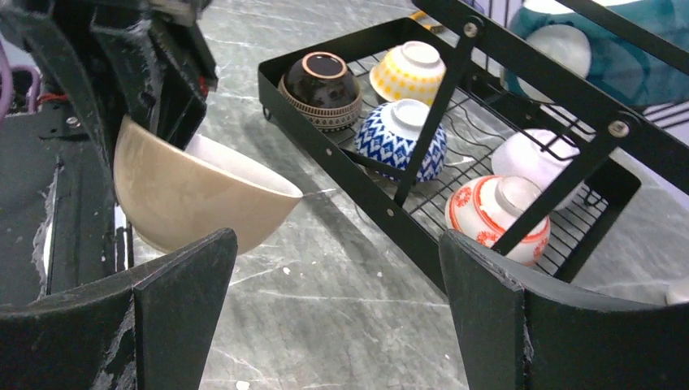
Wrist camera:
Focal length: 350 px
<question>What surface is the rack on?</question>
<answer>It is on a grey, marbled surface.</answer>
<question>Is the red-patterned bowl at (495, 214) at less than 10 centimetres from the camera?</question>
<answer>No</answer>
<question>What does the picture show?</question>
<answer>A robot gripper holds a plain cream bowl beside a black rack of patterned bowls, with another gripper's fingers at the bottom of the view.</answer>
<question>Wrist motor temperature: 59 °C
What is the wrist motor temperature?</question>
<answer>59 °C</answer>
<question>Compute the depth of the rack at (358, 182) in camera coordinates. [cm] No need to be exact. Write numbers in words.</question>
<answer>Thirty-seven centimetres</answer>
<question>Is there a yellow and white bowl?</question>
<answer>Yes, there is a yellow and white bowl in the rack.</answer>
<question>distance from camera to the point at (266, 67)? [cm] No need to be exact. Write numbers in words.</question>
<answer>Forty-four centimetres</answer>
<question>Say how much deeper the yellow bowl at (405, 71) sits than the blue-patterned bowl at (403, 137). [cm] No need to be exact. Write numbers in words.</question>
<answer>Nine centimetres</answer>
